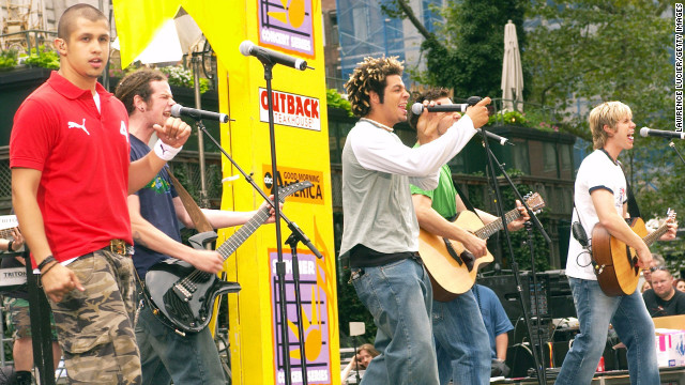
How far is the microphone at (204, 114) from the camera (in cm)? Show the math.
Edges: (170, 110), (229, 117)
True size across the view ~ 30.1 cm
Apparent size = sqrt((229 - 170)**2 + (117 - 110)**2) = 59 px
Focal length ~ 1780 px
Distance = focal length * true size / apparent size = 1780 * 30.1 / 59 = 908.1 cm
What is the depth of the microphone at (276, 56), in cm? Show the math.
Edges: (240, 43), (314, 69)
True size across the view ~ 39.7 cm
Apparent size = sqrt((314 - 240)**2 + (69 - 43)**2) = 78 px
Distance = focal length * true size / apparent size = 1780 * 39.7 / 78 = 906.0 cm
